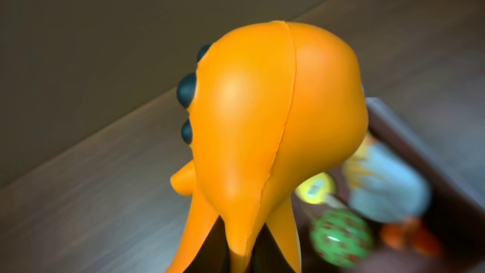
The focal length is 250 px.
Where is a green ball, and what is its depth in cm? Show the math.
Position in the image: (341, 236)
Edge pixels: (319, 254), (364, 220)
Size in pixels = sqrt((364 - 319)^2 + (254 - 220)^2) = 56 px
Physical size: about 6.6 cm
Distance from the camera = focal length * physical size / size in pixels = 250 * 6.6 / 56 = 29.5 cm
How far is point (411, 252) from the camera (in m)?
0.305
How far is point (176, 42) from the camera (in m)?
0.428
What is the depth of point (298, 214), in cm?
35.6
